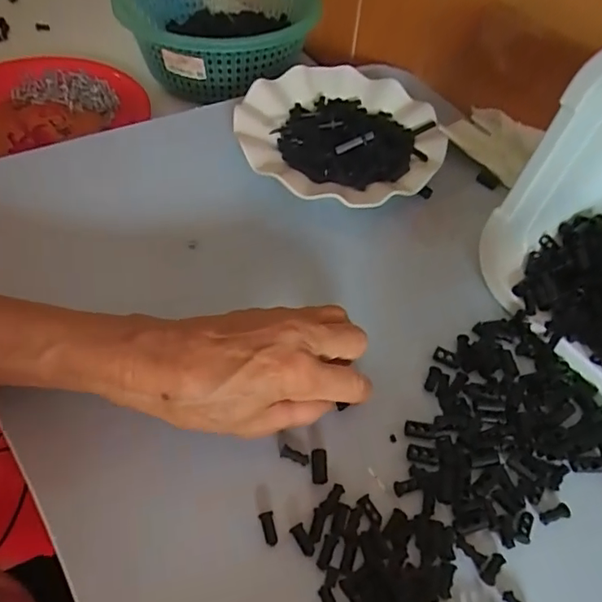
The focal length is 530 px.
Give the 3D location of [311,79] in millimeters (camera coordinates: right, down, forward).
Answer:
(10, -209, 494)

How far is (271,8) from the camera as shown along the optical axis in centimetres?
67.3

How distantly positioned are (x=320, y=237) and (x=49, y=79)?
1.483 ft

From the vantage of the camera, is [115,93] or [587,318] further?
[115,93]

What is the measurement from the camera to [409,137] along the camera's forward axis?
0.464 metres

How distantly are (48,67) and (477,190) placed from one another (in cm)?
52.3

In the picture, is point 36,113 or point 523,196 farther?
point 36,113

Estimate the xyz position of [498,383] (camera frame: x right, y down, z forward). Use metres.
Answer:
(0.127, 0.053, 0.339)

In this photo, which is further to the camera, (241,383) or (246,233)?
(246,233)

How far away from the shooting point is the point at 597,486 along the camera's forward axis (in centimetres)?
30.4

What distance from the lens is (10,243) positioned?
42.8cm

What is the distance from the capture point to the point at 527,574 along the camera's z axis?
0.274 metres

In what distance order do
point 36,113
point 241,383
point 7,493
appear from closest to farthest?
1. point 241,383
2. point 7,493
3. point 36,113

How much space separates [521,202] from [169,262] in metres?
0.256

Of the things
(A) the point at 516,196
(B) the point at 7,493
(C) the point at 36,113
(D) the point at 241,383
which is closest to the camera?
(D) the point at 241,383

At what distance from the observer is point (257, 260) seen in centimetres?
40.5

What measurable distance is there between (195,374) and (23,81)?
21.31 inches

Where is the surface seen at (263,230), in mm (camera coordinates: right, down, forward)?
(-29, -54, 402)

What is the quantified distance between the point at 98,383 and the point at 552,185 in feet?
1.021

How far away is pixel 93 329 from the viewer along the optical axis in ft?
0.910

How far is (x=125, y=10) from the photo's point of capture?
644 mm

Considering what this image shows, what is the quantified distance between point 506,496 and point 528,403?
0.211ft

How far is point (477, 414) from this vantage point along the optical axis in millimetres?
325
